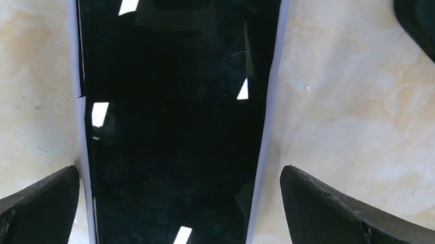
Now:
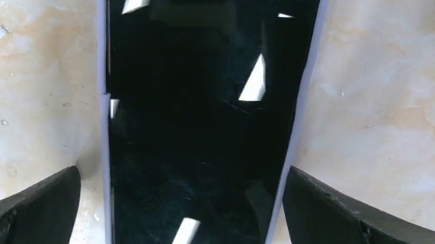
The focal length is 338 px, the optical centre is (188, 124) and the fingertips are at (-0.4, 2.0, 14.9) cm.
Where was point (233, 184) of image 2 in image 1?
[211, 180]
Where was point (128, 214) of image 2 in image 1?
[111, 214]
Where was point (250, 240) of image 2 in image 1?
[232, 235]
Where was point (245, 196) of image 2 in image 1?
[232, 195]
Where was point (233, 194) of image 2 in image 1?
[212, 191]
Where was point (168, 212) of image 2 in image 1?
[150, 211]
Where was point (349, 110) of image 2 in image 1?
[314, 104]
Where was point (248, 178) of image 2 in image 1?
[226, 173]
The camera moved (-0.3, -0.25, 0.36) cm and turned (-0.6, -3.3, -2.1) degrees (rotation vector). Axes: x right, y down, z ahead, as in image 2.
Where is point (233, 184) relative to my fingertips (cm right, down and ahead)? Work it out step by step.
Match in image 1: (211, 180)
Lens distortion: small
With the camera's turn undone = (211, 180) rotated by (0.6, 3.3, 2.1) degrees = (229, 178)
Disparity in y = 178 - 184 = -6 px, too small to triangulate
Depth by eye ~ 14.2 cm
Right of the camera = (x - centre x) * depth / focal length = (233 - 188) * 14.2 / 338 = 1.9 cm
Down from the camera = (y - centre y) * depth / focal length = (184 - 124) * 14.2 / 338 = 2.5 cm
Offset = (right, down, depth) - fingertips = (1.9, 2.5, 14.2) - (-0.4, 2.0, 14.9) = (2.3, 0.5, -0.7) cm
Would closing now pinch that exact spot? maybe
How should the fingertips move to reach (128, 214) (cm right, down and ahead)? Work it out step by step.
Match in image 1: (111, 214)
Lens distortion: small
With the camera's turn undone = (111, 214) rotated by (0.6, 3.3, 2.1) degrees = (128, 207)
Disparity in y = 207 - 214 = -7 px, too small to triangulate
Depth by eye ~ 14.9 cm
Right of the camera = (x - centre x) * depth / focal length = (128 - 188) * 14.9 / 338 = -2.6 cm
Down from the camera = (y - centre y) * depth / focal length = (214 - 124) * 14.9 / 338 = 4.0 cm
Offset = (right, down, depth) - fingertips = (-2.6, 4.0, 14.9) - (-0.4, 2.0, 14.9) = (-2.2, 2.0, 0.0) cm
Would closing now pinch that exact spot? maybe
